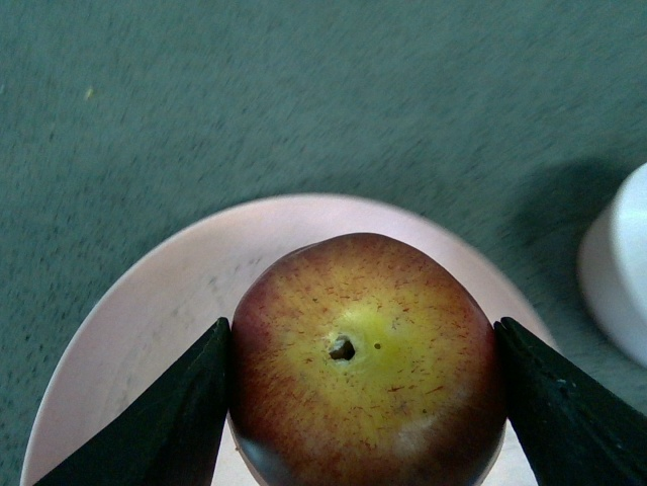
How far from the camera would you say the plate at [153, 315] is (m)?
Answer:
0.189
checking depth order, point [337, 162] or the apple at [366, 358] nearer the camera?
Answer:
apple at [366, 358]
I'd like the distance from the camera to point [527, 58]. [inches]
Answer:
11.2
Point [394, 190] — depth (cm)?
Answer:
23.6
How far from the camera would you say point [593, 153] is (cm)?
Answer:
25.2
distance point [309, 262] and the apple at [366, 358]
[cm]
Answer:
2.6
